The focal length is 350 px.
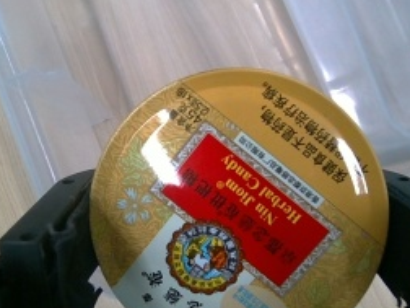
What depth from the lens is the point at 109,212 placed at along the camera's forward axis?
7.6 centimetres

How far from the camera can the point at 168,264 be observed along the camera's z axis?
2.97 inches

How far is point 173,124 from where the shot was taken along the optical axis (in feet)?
0.24

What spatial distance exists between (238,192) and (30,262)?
4.1 cm

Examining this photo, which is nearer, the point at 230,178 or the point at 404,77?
the point at 230,178

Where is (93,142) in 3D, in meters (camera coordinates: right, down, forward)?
(-0.074, -0.007, 0.234)

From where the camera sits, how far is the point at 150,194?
0.07 m

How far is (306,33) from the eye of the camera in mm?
245

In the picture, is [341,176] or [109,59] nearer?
[341,176]

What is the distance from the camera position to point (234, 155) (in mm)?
73

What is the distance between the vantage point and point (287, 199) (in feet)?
0.24

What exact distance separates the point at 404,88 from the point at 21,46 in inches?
10.34

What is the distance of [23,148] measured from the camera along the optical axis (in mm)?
137

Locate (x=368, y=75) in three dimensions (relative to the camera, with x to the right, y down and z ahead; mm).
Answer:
(111, -53, 243)

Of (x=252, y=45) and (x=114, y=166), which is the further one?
(x=252, y=45)

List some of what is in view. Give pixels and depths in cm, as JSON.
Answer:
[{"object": "tin", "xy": [238, 212], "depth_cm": 7.4}]

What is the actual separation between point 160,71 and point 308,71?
100 millimetres

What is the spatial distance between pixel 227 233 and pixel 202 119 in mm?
24
